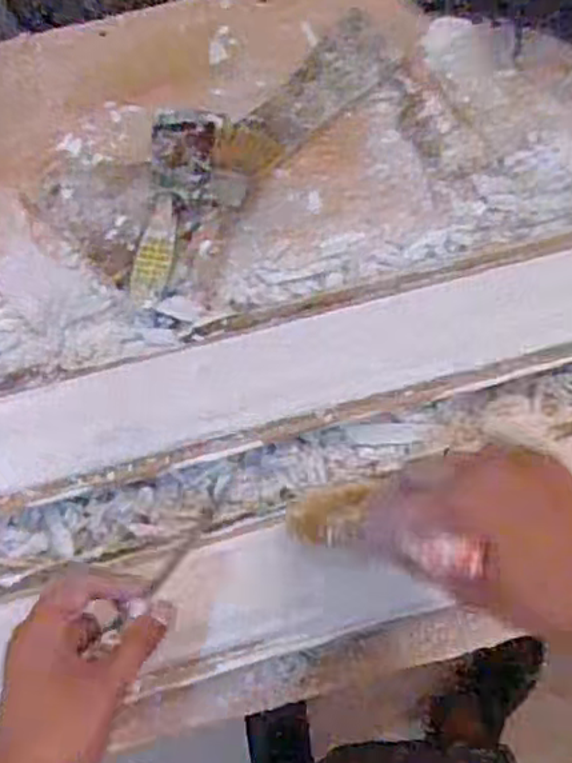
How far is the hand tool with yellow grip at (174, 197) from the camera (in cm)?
66.2
